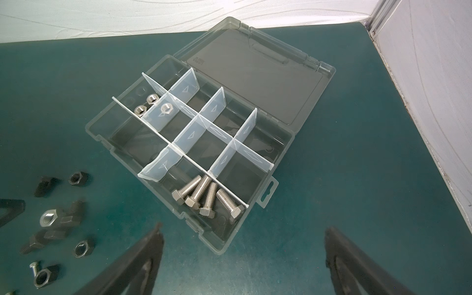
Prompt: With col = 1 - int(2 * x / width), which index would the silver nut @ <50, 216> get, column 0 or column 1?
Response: column 1

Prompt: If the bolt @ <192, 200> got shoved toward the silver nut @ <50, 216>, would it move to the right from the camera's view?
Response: no

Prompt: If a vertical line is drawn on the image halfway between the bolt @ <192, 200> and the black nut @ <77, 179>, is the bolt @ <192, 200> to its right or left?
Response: right

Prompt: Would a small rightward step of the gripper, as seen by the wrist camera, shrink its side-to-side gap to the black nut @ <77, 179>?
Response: no

